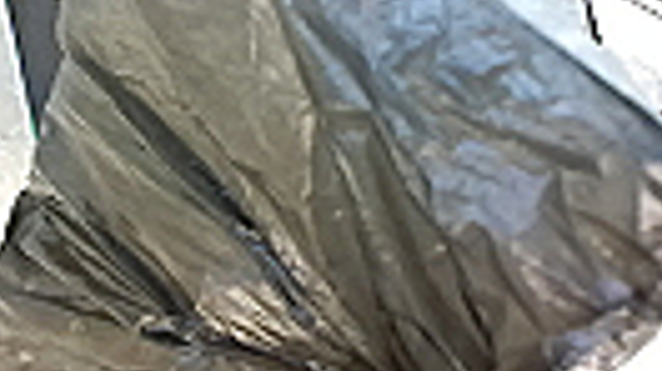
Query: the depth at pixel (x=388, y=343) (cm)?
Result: approximately 13.4cm
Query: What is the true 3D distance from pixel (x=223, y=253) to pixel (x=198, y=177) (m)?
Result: approximately 0.027m
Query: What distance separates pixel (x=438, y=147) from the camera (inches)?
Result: approximately 4.9in
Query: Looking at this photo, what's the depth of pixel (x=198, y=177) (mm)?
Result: approximately 152mm
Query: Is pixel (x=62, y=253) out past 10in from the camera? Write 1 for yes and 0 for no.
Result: 0
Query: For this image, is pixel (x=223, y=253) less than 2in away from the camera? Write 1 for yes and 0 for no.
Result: 0
